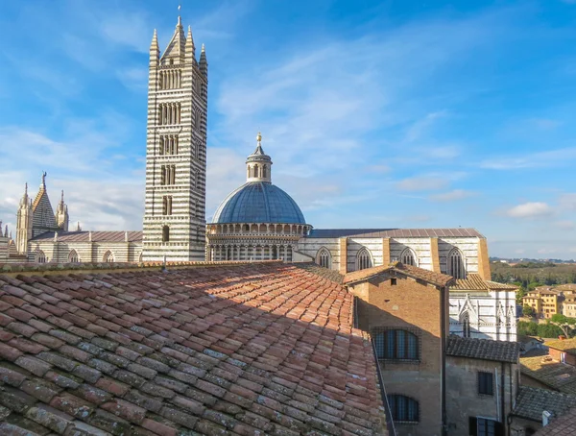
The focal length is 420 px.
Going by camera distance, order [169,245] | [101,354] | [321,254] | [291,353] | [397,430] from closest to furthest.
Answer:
[101,354] < [291,353] < [397,430] < [169,245] < [321,254]

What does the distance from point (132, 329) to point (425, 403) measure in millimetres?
13738

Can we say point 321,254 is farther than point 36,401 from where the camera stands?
Yes

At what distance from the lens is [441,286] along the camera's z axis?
50.5 feet

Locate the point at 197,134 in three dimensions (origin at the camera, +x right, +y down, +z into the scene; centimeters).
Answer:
(-673, -616, 3134)

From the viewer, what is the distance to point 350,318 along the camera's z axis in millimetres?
9930

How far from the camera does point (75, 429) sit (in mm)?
2639

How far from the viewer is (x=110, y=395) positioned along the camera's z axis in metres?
3.20

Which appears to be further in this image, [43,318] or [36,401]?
[43,318]

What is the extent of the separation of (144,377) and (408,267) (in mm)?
16077

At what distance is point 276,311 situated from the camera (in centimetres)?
807

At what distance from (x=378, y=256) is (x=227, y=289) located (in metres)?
27.4

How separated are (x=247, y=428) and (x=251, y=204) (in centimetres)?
3559

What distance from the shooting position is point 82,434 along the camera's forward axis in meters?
2.61

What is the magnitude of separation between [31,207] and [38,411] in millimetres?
54198

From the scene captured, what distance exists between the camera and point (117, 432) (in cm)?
281

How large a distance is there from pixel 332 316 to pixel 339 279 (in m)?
10.1

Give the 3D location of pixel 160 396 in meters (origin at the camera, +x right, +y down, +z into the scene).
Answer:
(-1.03, 1.44, 3.41)

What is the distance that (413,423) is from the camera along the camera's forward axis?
15.1 m

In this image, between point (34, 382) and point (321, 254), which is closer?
point (34, 382)

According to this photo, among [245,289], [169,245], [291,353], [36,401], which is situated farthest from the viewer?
[169,245]

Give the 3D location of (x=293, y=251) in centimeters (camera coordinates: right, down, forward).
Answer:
(44, 276, 3525)

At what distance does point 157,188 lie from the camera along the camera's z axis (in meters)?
30.7
